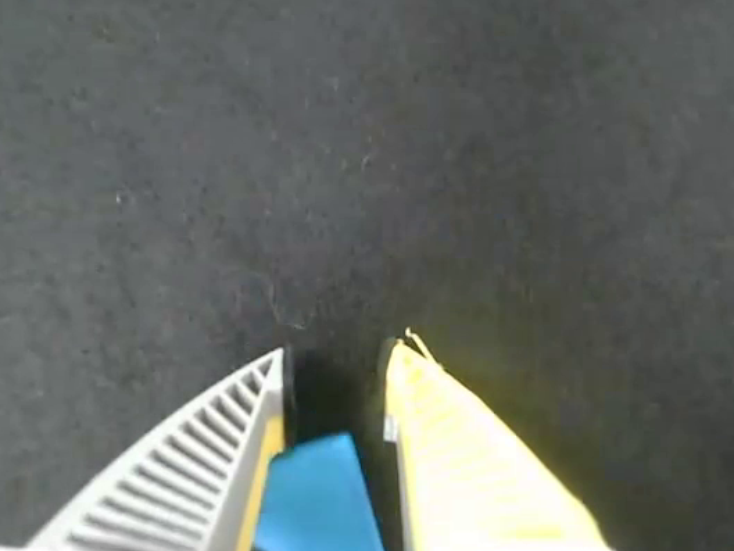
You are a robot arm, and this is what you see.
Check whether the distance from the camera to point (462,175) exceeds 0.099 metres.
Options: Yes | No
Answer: Yes
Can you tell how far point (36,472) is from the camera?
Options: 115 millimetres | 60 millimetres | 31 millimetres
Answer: 115 millimetres
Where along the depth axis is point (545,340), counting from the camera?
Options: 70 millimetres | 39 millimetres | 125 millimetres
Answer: 125 millimetres
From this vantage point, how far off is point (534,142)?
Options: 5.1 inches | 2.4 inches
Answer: 5.1 inches
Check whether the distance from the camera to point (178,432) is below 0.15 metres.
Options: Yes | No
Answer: Yes
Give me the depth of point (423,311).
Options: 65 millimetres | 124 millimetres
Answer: 124 millimetres
